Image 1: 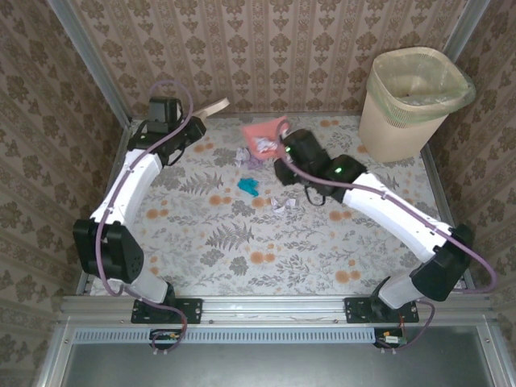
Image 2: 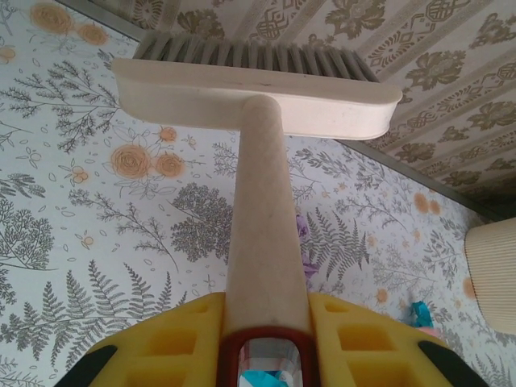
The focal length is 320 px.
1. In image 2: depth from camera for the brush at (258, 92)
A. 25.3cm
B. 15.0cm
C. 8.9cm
B
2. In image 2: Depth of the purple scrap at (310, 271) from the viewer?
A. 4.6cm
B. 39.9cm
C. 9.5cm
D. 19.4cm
B
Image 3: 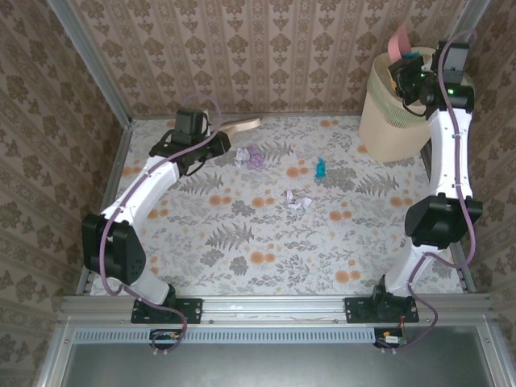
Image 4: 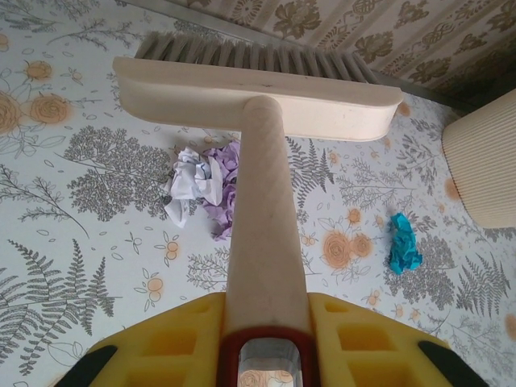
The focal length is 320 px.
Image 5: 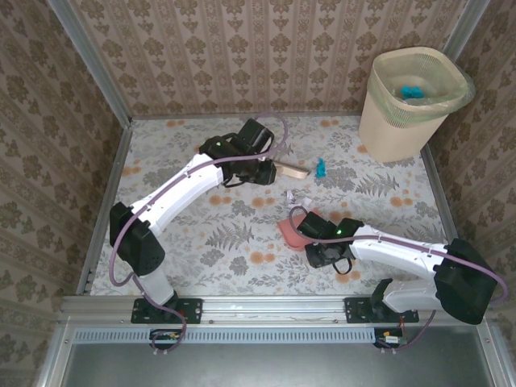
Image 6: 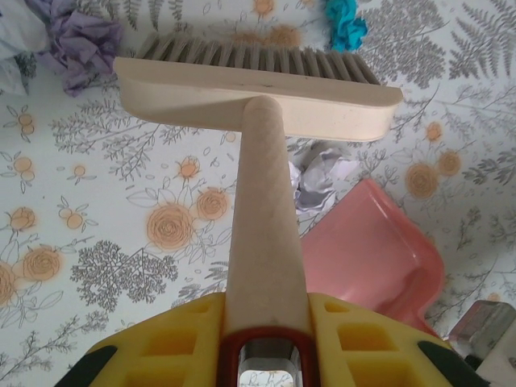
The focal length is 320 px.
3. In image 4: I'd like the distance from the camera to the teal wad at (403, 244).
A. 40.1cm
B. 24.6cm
A
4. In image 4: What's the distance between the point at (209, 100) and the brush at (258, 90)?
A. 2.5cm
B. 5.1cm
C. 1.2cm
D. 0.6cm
A
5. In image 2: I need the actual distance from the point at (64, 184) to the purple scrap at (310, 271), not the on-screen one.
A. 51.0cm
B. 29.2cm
B
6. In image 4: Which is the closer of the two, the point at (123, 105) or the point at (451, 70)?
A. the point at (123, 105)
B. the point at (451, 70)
A
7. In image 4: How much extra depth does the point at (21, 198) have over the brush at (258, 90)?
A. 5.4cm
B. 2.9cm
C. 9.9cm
C
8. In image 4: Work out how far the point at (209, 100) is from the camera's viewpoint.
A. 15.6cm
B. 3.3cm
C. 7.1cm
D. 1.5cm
A
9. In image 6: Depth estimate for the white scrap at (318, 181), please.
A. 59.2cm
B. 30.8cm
B
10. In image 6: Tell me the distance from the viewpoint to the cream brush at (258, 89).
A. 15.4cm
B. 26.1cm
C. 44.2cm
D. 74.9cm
A
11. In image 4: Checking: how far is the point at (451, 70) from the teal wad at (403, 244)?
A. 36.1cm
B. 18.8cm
A
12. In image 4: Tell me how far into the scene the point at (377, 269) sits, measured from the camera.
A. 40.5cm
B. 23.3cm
A
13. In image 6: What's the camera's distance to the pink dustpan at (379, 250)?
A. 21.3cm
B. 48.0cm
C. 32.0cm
C
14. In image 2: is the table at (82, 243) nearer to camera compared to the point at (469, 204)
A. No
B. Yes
B
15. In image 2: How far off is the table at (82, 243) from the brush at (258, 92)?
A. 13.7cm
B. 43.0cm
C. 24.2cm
C
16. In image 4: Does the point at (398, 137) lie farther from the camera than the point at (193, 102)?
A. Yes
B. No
A
